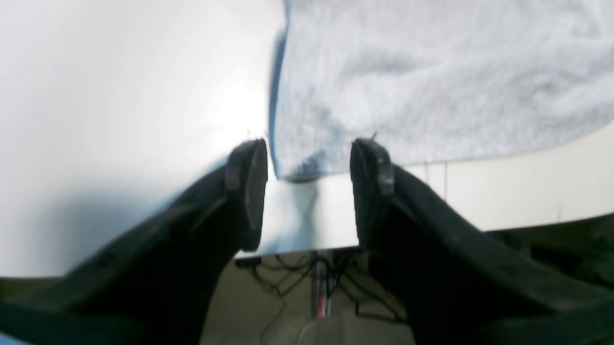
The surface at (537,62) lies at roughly 19.8 cm from the camera.
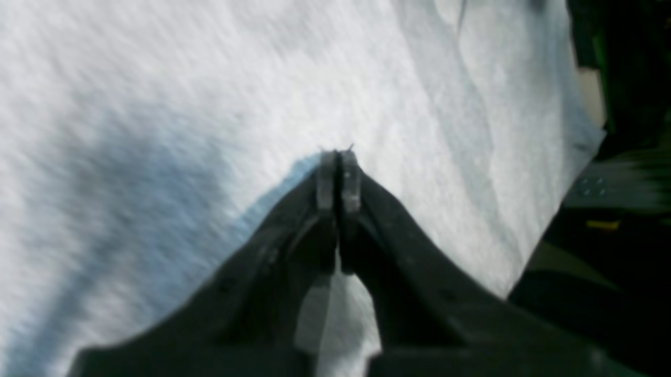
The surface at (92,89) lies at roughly 7.5 cm from the camera.
